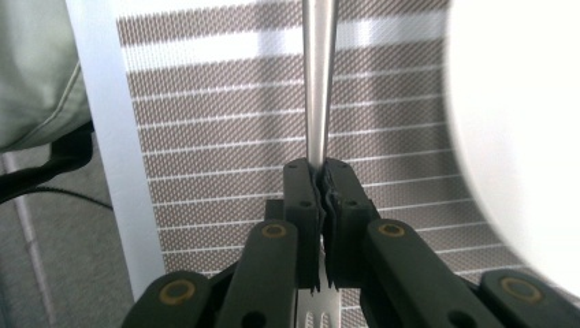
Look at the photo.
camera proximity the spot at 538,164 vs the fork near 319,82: The fork near 319,82.
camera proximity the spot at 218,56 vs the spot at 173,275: The spot at 173,275.
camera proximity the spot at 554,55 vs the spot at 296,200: The spot at 296,200.
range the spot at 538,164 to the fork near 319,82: 10.3 centimetres.
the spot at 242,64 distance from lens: 13.3 centimetres.
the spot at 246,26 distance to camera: 12.9 centimetres.
